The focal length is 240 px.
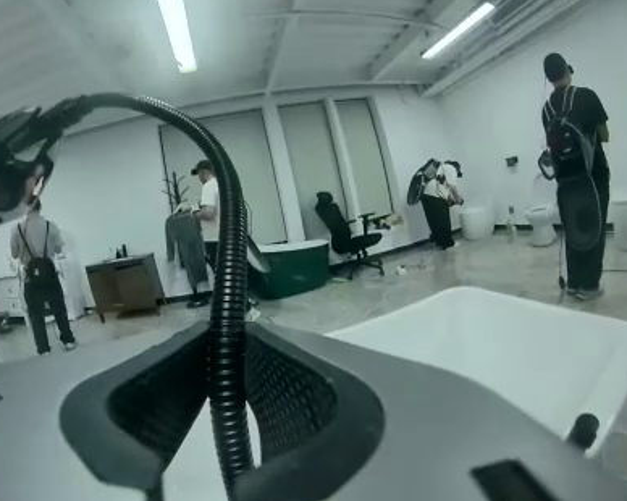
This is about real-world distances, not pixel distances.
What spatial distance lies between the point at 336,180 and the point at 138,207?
276.2 centimetres

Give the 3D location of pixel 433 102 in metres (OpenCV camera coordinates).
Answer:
(2.240, -2.395, 3.806)

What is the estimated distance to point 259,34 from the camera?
70.19 inches

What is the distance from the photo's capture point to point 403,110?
11.857 ft

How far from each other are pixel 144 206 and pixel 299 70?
271.7cm

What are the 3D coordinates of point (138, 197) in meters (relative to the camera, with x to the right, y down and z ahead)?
(-2.174, -0.610, 2.473)

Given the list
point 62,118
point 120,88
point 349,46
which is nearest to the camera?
point 62,118

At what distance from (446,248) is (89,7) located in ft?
15.395

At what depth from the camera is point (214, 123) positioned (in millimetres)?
2756

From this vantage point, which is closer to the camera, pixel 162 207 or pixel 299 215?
pixel 162 207

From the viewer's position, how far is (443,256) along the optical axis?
320.5 centimetres

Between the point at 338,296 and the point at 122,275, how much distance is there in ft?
7.636

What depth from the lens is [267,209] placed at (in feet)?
10.428

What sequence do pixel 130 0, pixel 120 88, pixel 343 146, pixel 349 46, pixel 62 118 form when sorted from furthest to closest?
pixel 343 146
pixel 349 46
pixel 120 88
pixel 130 0
pixel 62 118

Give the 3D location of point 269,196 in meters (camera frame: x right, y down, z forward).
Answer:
(-0.572, -0.714, 3.164)

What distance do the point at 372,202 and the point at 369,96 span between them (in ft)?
5.389

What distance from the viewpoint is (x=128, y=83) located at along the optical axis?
1.686 metres

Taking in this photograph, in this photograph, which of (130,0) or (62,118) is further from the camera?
(130,0)

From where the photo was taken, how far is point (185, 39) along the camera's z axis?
1.217 meters

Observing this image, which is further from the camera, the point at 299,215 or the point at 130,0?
the point at 299,215

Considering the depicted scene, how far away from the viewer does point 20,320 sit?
172.3 cm

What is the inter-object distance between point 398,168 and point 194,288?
3327 millimetres

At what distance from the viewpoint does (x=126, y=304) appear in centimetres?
220.4
